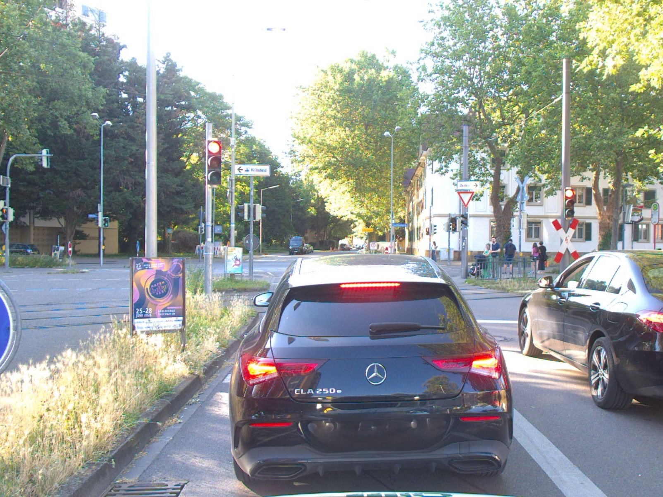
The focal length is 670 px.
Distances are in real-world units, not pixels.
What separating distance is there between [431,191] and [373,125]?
8.15 metres

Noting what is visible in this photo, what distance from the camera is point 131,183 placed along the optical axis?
5612 cm

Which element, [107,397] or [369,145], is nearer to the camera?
[107,397]

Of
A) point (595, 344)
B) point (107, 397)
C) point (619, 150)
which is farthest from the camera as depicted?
point (619, 150)

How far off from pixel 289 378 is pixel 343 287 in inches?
26.4

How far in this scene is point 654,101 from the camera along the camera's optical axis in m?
33.6

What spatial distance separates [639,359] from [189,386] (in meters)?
4.29

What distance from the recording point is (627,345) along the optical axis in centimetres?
565

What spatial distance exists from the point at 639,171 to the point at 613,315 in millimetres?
32867

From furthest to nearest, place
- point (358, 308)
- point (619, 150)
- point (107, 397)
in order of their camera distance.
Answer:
point (619, 150), point (107, 397), point (358, 308)

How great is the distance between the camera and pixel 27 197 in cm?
5680

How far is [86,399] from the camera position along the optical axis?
5586 mm

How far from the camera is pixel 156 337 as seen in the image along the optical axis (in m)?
7.42

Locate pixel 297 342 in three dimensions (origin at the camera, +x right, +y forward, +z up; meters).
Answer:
(-0.19, 3.73, -0.50)

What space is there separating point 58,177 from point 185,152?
453 inches

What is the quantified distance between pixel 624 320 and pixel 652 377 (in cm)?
59

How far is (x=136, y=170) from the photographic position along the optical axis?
57453mm

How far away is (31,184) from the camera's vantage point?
59605 mm

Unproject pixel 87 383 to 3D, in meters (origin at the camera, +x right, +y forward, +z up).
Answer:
(-2.25, 6.29, -1.19)

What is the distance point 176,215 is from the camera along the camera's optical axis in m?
59.8

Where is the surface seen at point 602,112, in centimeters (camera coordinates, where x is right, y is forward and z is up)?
(1376, 3333, 662)

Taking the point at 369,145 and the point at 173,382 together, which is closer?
the point at 173,382

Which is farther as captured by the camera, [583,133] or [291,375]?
[583,133]
